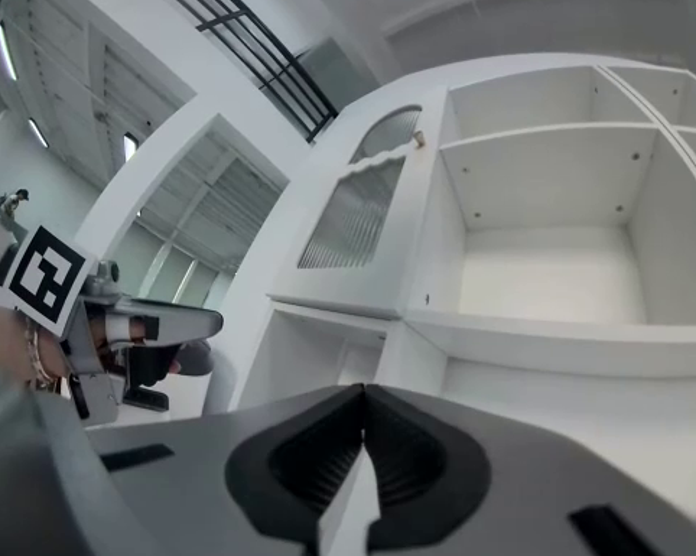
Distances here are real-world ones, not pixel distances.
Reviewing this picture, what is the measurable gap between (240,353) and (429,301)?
882 millimetres

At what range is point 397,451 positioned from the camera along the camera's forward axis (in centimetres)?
7.6

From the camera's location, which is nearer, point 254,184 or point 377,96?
point 377,96

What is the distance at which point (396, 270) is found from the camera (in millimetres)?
252

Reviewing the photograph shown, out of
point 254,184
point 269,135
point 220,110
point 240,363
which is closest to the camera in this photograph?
point 240,363

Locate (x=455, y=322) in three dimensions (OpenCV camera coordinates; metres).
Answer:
(0.105, 0.044, 0.194)

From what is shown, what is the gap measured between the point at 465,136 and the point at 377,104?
1.511m

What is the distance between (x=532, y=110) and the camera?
14.49 inches

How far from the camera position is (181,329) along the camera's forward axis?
0.163 meters

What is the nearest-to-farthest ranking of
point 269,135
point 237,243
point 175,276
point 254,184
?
point 269,135, point 254,184, point 237,243, point 175,276

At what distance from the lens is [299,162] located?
180.1 cm

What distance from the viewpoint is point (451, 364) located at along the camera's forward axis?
0.384m

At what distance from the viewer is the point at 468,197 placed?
40.3 cm

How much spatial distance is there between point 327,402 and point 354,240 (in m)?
0.275

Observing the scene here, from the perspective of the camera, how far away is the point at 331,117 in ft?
7.469

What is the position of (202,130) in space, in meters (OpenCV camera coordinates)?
(-1.043, -1.023, 1.216)

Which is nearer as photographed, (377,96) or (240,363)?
(240,363)

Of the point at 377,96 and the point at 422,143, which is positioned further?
the point at 377,96

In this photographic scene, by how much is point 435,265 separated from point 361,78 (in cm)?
407.9

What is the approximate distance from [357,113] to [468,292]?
2.076 metres

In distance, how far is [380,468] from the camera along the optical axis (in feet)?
0.288

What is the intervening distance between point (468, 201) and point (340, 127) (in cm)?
187.7

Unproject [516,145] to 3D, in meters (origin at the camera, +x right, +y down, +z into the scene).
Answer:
(0.274, -0.222, 0.263)
